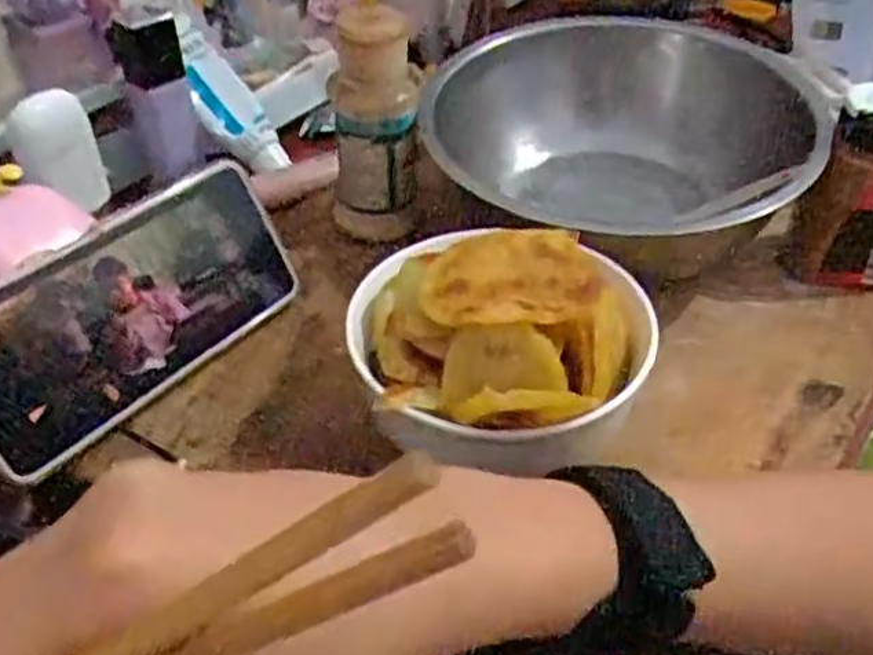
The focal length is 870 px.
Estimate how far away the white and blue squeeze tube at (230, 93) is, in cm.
60.0
